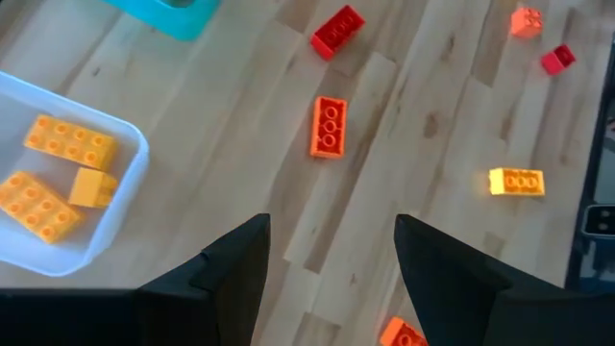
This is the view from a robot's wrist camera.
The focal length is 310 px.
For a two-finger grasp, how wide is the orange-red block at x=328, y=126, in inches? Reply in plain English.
The estimated width of the orange-red block at x=328, y=126 is 1.5 inches.

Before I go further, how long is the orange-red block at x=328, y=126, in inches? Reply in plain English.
The longest measurement of the orange-red block at x=328, y=126 is around 2.7 inches.

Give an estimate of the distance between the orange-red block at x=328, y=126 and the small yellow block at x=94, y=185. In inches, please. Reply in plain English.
The direct distance between the orange-red block at x=328, y=126 and the small yellow block at x=94, y=185 works out to 9.2 inches.

